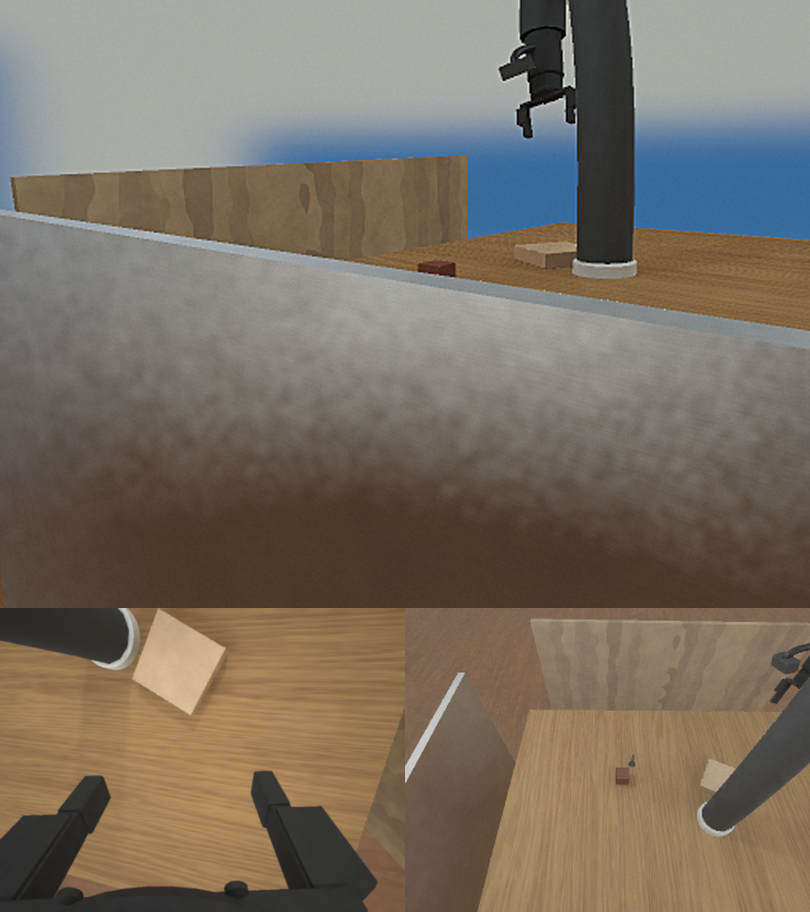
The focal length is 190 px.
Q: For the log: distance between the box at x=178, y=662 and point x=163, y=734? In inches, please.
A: 4.4 inches
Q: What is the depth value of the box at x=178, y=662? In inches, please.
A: 10.3 inches
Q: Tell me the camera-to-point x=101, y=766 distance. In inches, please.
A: 14.6 inches
